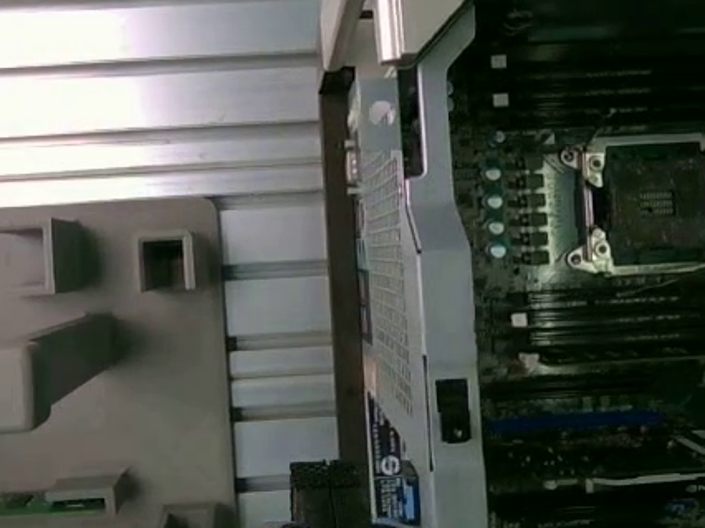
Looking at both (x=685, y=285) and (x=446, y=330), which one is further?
(x=685, y=285)

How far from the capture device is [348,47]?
0.940ft

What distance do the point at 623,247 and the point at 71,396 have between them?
1.019 feet

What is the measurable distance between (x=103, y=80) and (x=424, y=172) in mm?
226

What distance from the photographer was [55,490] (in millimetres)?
335

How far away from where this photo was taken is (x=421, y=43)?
207 millimetres

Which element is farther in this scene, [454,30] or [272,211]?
[272,211]

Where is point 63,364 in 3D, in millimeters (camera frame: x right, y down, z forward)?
(-122, 43, 268)

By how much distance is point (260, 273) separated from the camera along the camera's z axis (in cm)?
36.9

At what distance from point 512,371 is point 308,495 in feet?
0.783

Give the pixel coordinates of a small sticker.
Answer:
[391, 477]

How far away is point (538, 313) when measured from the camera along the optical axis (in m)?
0.363

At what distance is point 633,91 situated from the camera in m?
0.368

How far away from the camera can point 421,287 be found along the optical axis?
206 mm

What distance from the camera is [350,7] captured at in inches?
9.18

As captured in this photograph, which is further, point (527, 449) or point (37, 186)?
point (37, 186)

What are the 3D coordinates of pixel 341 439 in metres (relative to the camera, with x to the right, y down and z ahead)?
(-0.006, 0.094, 0.360)

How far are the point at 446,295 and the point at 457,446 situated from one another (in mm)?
47
